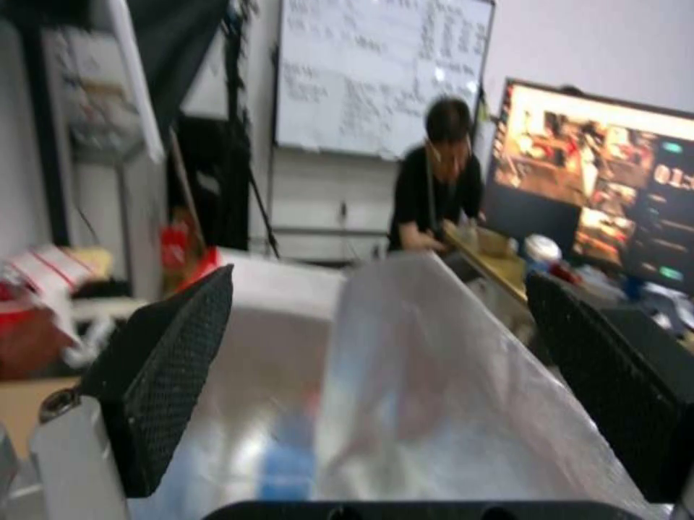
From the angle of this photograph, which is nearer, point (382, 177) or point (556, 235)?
point (556, 235)

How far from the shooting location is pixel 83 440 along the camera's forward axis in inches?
2.41

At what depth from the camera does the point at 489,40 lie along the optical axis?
2601 millimetres

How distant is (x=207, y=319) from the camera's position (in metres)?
0.10

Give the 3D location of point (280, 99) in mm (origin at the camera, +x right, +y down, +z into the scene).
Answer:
(-443, -795, 2263)

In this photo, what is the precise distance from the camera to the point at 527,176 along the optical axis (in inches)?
45.01

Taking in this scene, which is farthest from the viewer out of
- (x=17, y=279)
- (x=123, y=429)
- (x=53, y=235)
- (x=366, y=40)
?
(x=366, y=40)

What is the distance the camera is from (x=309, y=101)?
7.616 feet

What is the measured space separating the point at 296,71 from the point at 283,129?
0.951 ft

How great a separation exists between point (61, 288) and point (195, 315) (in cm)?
110.1

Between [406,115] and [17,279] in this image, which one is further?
[406,115]

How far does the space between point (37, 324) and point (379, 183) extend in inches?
92.48

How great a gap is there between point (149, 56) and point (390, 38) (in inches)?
70.77

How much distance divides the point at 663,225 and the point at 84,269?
183.7cm

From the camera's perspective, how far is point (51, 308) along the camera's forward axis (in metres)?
0.87

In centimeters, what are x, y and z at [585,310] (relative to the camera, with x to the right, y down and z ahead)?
(6.2, 0.9, 9.1)

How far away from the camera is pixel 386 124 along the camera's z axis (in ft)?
8.34

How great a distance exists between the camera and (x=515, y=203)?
1166 mm

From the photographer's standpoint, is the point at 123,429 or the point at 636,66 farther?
the point at 636,66

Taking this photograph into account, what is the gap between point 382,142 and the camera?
2572 millimetres

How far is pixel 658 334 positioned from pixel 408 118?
2656 mm

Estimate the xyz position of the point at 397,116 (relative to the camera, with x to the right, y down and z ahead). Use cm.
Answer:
(35.3, -79.9, 254.8)

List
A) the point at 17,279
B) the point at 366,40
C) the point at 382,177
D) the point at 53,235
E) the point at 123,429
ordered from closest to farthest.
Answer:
the point at 123,429, the point at 17,279, the point at 53,235, the point at 366,40, the point at 382,177
